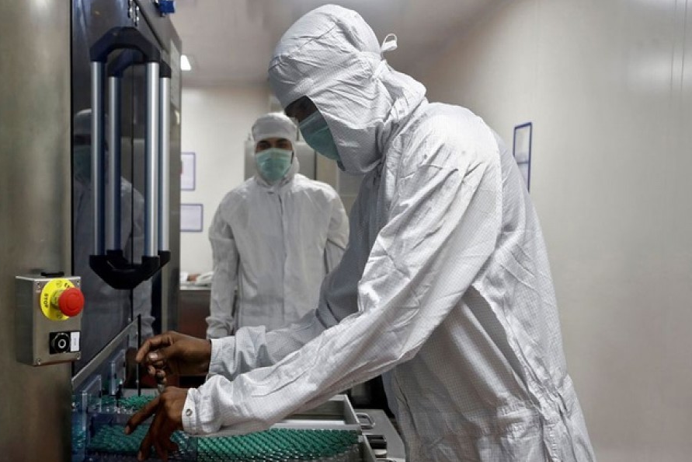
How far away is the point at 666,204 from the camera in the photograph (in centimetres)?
180

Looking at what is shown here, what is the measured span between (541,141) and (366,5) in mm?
1166

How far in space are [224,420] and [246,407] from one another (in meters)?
0.04

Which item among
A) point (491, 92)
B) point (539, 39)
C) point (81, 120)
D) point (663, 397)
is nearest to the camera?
point (81, 120)

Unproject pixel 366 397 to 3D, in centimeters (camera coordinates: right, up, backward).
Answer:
(8, -66, -249)

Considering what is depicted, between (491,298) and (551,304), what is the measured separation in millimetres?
156

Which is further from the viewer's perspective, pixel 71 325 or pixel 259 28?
pixel 259 28

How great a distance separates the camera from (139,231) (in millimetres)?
1379

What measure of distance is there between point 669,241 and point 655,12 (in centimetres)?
69

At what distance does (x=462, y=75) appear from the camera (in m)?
3.49

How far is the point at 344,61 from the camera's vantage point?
1031mm

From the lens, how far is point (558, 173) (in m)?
2.55

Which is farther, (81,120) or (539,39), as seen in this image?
(539,39)

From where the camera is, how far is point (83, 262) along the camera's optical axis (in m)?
1.00

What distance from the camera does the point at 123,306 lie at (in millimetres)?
1333

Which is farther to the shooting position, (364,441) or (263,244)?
(263,244)

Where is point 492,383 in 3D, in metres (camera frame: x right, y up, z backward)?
(0.22, -0.23, -0.95)

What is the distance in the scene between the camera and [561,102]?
2.53 metres

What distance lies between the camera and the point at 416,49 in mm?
3687

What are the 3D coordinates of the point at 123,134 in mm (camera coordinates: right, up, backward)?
(-438, 190, -1237)

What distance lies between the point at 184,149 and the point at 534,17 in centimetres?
320

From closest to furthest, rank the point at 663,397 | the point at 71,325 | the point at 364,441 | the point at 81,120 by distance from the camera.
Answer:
the point at 71,325
the point at 81,120
the point at 364,441
the point at 663,397

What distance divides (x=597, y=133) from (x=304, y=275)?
1304 millimetres
